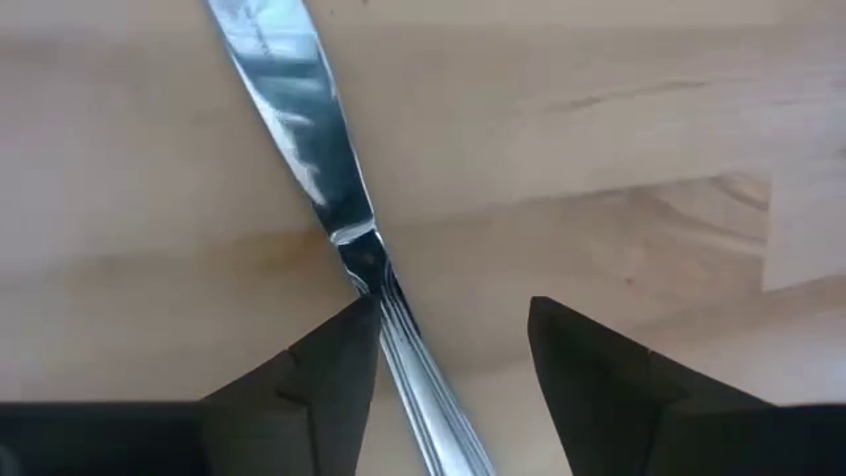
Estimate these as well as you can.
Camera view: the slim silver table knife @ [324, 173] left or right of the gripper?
The slim silver table knife @ [324, 173]? left.
